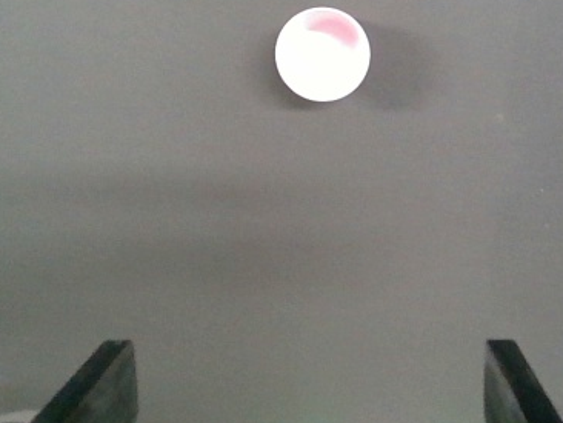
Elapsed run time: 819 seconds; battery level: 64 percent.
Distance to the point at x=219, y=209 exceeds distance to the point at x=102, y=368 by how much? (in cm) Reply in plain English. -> Something like 48.5cm.
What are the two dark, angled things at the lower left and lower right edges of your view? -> They are the fingers of the gripper.
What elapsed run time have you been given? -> The elapsed run time is 819 seconds.
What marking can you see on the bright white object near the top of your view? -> A pink patch
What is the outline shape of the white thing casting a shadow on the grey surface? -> Round, like a circle
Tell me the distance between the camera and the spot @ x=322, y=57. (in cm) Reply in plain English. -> 53.8cm or so.
